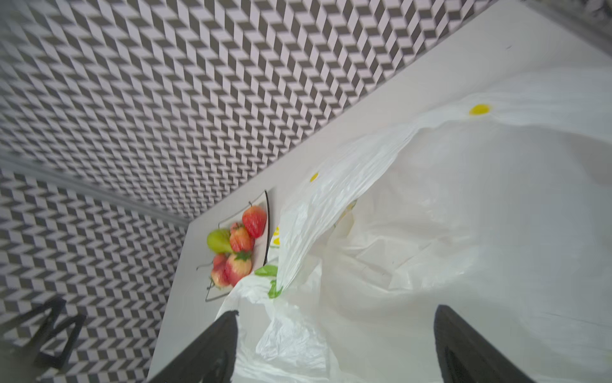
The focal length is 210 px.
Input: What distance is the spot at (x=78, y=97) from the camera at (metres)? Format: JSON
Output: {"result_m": 0.48}
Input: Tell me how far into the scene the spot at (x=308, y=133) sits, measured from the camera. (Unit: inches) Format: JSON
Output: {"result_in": 24}
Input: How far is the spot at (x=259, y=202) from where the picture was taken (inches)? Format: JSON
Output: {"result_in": 23}
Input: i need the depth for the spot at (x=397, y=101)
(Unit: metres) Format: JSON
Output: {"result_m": 0.43}
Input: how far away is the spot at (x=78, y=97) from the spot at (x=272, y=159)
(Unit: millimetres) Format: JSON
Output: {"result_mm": 449}
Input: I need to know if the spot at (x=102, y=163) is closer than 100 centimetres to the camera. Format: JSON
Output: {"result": true}
